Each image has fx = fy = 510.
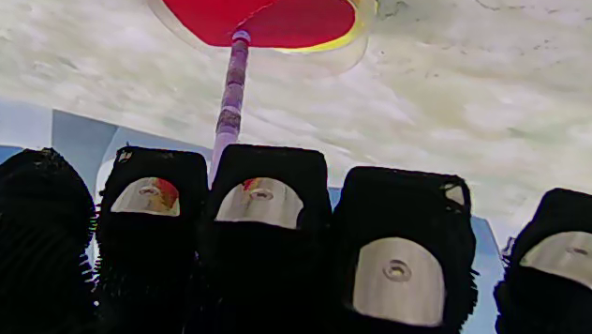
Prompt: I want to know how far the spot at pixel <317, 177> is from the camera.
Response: 89 millimeters

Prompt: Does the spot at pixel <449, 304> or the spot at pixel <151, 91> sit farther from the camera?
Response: the spot at pixel <151, 91>

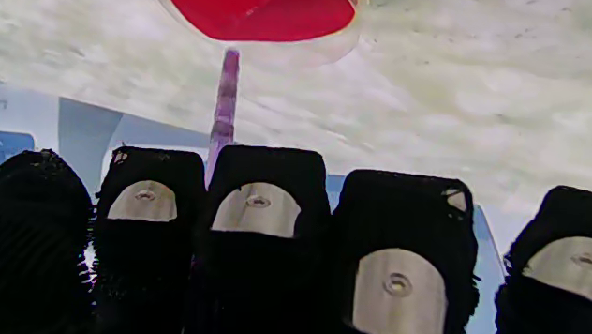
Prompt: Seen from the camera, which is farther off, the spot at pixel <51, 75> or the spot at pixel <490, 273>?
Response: the spot at pixel <490, 273>

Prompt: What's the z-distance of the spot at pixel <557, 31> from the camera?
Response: 196 millimeters

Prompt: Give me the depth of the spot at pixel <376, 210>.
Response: 84 millimeters

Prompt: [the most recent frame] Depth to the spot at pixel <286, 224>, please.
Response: 82 millimeters

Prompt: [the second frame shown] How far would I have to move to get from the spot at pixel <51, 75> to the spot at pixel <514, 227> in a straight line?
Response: 410 millimeters

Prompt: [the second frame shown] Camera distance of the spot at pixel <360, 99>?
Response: 295 millimeters

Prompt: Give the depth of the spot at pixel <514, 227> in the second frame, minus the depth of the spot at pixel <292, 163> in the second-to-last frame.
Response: 372 millimeters

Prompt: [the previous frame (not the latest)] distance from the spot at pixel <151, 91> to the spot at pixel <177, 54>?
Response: 72 millimeters

